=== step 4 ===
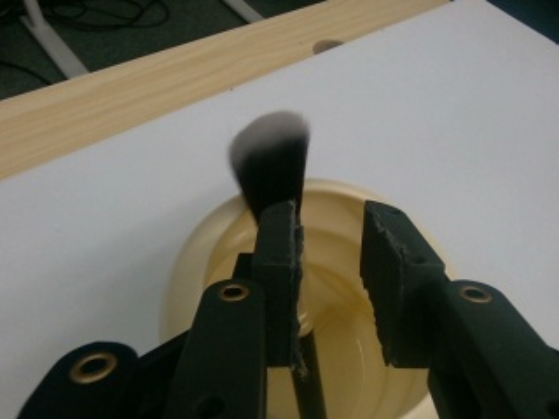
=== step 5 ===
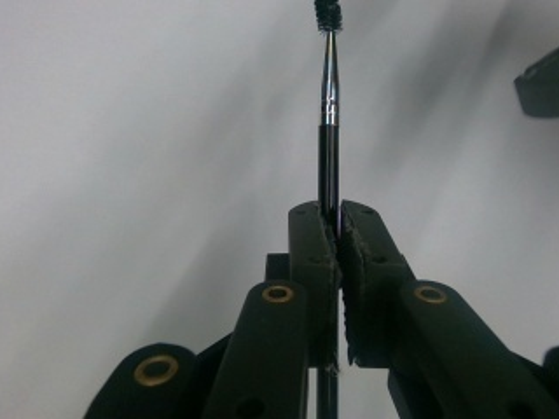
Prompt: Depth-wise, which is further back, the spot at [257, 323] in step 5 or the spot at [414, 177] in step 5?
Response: the spot at [414, 177] in step 5

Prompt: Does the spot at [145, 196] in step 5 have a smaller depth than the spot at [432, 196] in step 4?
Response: yes

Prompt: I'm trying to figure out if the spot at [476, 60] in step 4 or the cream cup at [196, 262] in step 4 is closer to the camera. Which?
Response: the cream cup at [196, 262] in step 4

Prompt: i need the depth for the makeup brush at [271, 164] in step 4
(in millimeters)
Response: around 118 millimetres

